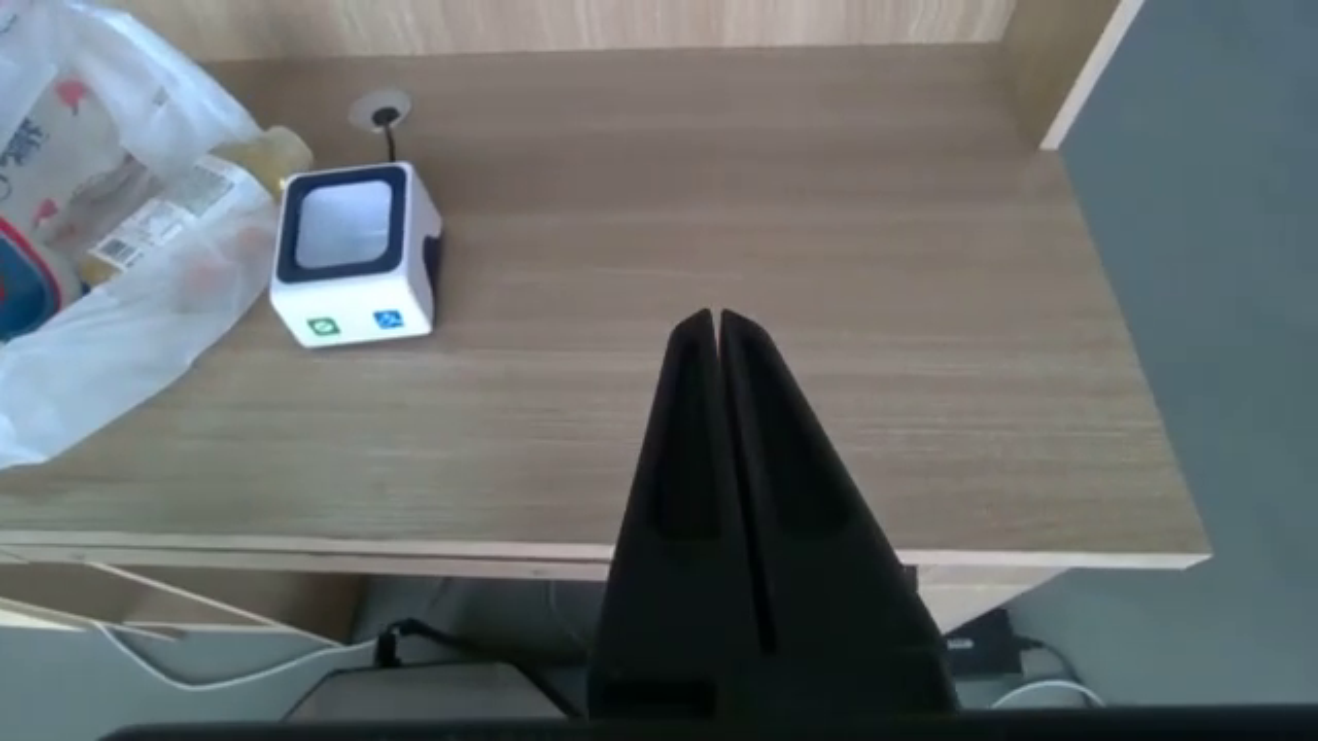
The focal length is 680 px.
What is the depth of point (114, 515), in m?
0.427
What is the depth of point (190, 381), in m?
0.476
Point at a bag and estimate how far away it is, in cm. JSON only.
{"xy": [116, 112], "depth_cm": 54.6}
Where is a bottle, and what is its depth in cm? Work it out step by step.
Pixel: (231, 182)
Opposite edges: (96, 245), (305, 144)
Size in pixels = √((305 - 96)² + (245 - 144)²) = 232 px
Actual size ≈ 16.3 cm
Distance = focal length · actual size / size in pixels = 680 · 16.3 / 232 = 47.8 cm
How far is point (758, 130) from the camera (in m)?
0.586
